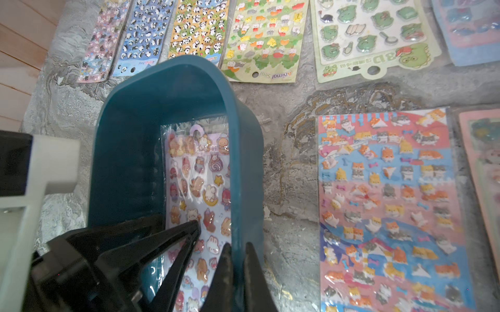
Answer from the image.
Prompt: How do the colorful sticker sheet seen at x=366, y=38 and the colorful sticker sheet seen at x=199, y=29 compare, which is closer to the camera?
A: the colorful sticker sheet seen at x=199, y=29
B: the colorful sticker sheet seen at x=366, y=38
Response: B

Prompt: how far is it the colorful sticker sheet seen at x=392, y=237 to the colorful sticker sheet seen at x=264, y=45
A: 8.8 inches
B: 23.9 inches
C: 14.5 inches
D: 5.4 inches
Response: A

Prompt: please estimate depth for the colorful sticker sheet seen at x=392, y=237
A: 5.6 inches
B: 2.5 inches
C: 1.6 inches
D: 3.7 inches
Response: A

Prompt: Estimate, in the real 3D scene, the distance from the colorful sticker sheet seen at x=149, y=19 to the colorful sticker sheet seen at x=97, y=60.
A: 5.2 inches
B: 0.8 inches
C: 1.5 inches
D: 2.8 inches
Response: A

